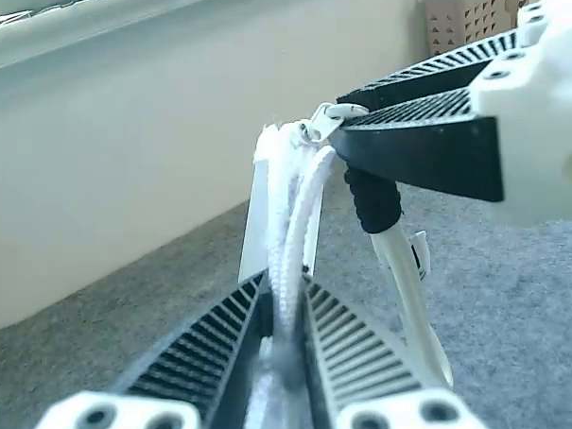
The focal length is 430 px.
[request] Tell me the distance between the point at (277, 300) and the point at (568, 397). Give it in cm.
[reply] I get 23.1 cm.
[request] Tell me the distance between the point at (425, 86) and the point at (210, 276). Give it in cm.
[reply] I get 31.2 cm.
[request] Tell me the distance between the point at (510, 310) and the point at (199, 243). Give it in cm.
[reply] I get 32.5 cm.
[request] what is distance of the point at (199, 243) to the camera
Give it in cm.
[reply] It's about 49.9 cm away.
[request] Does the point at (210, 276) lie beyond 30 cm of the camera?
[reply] Yes.
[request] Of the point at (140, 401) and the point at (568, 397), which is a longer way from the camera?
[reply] My answer is the point at (568, 397).
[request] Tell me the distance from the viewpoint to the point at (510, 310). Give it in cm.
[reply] Close to 32.0 cm.
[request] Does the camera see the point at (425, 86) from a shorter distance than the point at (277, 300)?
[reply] No.
